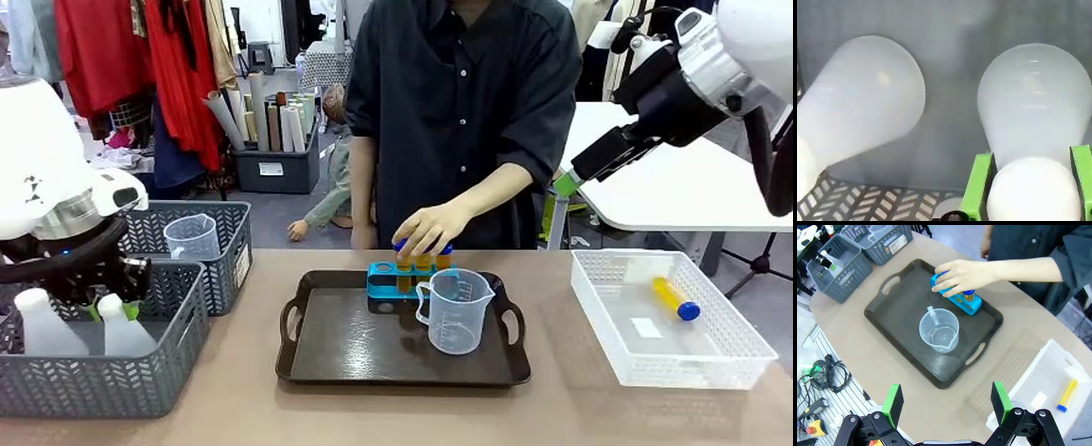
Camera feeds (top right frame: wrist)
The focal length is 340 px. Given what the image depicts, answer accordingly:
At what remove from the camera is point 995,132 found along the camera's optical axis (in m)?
0.174

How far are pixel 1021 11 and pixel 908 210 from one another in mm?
181

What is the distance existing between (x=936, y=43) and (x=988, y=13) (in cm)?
4.5

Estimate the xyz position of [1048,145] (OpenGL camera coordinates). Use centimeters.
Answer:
(4.5, -1.6, -14.6)

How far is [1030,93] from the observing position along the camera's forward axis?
185 mm

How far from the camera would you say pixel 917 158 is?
11.60 inches

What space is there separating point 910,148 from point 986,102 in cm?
10.6

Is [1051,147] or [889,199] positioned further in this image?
[889,199]

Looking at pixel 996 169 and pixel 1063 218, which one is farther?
pixel 996 169

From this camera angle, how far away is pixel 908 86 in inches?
9.76

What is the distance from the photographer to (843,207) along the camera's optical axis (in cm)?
28.6

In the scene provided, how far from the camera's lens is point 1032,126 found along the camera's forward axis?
15.9 centimetres

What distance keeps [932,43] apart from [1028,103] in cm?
10.6

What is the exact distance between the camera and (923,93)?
26.5cm

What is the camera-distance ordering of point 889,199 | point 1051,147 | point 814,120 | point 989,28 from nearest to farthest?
point 1051,147, point 814,120, point 989,28, point 889,199

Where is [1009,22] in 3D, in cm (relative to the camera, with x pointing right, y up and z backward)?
(4.6, 6.3, -23.8)

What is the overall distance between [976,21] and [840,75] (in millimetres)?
103

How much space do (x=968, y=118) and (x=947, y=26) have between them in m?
0.073

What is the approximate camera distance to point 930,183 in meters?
0.301

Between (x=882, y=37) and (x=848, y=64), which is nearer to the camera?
(x=848, y=64)

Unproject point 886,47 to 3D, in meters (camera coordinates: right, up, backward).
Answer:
(-0.043, 0.046, -0.249)

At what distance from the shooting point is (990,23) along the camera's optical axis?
0.241m

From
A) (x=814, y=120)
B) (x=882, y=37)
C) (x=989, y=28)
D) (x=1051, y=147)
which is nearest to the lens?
(x=1051, y=147)
